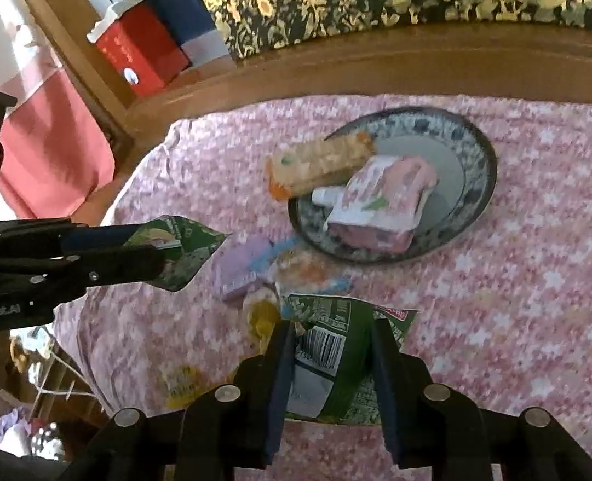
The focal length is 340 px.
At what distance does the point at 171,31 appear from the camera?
23.00 inches

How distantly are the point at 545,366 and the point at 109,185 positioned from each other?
0.84 m

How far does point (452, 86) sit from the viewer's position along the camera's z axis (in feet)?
0.88

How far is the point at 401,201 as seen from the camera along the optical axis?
0.21 metres

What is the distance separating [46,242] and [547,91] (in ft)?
1.30

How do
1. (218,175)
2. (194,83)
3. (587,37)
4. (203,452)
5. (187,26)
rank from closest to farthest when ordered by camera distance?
1. (203,452)
2. (587,37)
3. (218,175)
4. (194,83)
5. (187,26)

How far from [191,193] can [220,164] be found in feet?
0.18

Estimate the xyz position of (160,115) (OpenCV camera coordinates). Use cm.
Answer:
(-27.8, -24.8, 60.5)

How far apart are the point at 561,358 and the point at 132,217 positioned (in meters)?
0.50

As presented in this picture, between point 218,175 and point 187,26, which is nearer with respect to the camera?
point 218,175

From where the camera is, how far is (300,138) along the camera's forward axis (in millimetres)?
363

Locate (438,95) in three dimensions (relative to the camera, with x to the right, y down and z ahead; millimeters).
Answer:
(135, -142, 283)

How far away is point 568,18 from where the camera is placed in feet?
0.56

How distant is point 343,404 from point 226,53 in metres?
0.64

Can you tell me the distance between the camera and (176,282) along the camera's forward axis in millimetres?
179

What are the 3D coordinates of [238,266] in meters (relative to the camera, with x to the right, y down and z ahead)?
(-0.047, 0.021, 0.272)

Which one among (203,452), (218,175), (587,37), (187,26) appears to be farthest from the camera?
(187,26)

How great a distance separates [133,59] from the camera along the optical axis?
56.2cm

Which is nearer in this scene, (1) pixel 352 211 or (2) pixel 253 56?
(1) pixel 352 211

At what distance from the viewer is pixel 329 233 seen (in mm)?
268

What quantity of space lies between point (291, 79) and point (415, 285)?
11.46 inches

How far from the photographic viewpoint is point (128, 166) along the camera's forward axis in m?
0.71

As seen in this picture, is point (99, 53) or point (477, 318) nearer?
point (477, 318)
